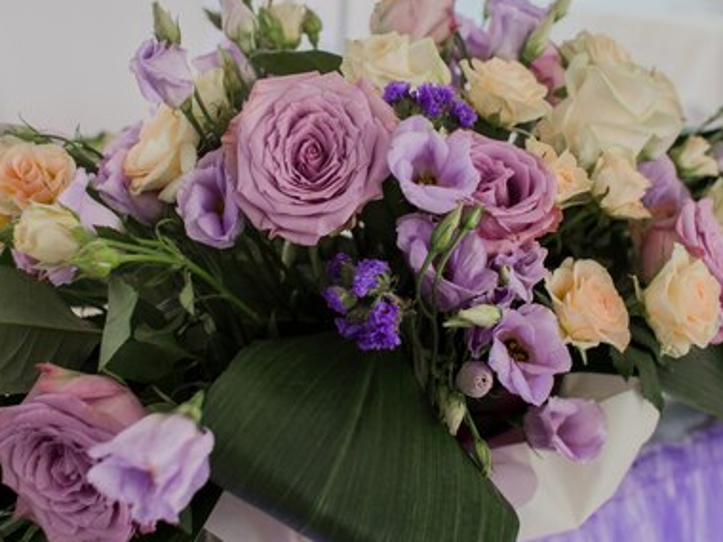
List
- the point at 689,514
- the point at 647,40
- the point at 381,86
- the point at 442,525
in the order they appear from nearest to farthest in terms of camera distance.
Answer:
the point at 442,525, the point at 381,86, the point at 689,514, the point at 647,40

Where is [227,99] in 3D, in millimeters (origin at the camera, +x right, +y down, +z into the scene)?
(-68, -86, 527)

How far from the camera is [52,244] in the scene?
45 cm

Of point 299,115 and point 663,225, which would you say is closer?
point 299,115

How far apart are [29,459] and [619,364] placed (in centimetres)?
29

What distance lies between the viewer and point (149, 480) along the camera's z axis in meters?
0.38

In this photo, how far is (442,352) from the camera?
0.52 meters

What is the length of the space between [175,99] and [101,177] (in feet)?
0.19

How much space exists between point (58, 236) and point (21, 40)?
1.35m

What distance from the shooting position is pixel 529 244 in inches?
19.7

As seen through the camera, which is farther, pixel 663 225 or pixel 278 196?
pixel 663 225

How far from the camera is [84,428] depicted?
418 mm

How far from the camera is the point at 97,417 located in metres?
0.42

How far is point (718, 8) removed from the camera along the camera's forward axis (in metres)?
2.80

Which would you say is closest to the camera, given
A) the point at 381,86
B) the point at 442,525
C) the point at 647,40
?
the point at 442,525

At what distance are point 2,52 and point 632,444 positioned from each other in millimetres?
1395

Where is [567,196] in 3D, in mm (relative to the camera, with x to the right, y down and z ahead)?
(101, -36, 508)

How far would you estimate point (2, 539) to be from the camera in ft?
1.51

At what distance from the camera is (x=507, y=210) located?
0.48 metres

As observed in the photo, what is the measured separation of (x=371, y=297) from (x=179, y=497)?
0.42 feet

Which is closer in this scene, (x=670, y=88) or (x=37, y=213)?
(x=37, y=213)

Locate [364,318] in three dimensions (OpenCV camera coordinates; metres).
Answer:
(0.00, 0.02, 0.46)

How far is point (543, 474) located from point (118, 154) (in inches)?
10.7
